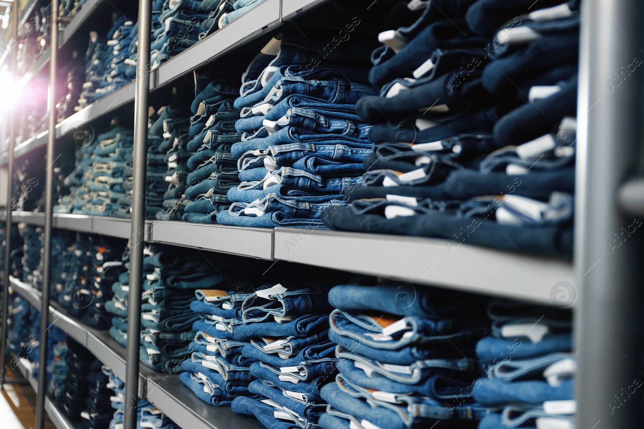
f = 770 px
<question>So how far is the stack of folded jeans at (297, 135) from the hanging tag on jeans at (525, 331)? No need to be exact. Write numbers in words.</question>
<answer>fifty-nine centimetres</answer>
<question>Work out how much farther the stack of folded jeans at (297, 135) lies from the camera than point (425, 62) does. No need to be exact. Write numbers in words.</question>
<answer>thirty-two centimetres</answer>
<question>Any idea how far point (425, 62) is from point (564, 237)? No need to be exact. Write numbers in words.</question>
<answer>thirty-six centimetres</answer>
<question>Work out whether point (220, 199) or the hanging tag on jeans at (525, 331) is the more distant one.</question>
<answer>point (220, 199)</answer>
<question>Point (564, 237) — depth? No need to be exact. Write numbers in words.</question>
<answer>seventy-five centimetres</answer>
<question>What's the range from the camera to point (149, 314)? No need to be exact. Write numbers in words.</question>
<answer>one hundred eighty-nine centimetres</answer>
